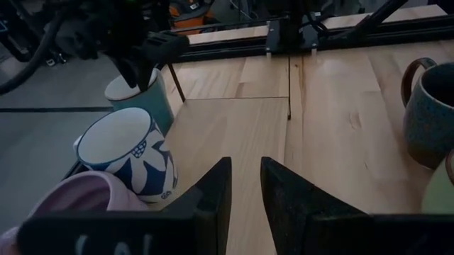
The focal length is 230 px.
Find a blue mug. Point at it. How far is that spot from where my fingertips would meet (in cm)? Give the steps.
Where the fingertips would meet: at (249, 169), depth ≈ 11.0 cm
Blue mug: at (120, 148), depth ≈ 22.5 cm
Forward = object depth - fingertip depth = 22.5 - 11.0 = 11.5 cm
Right of the fingertips ≈ -11.6 cm
Down from the fingertips ≈ -0.1 cm
Straight-line distance = √(forward² + right² + down²) = √(11.5² + (-11.6)² + (-0.1)²) = 16.3 cm
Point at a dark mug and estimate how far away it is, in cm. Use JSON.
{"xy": [428, 101], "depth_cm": 24.3}
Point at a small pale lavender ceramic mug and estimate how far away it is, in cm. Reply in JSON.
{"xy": [92, 191], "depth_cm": 22.0}
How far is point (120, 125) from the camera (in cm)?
25.1
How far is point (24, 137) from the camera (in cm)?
219.4
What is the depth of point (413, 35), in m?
0.492
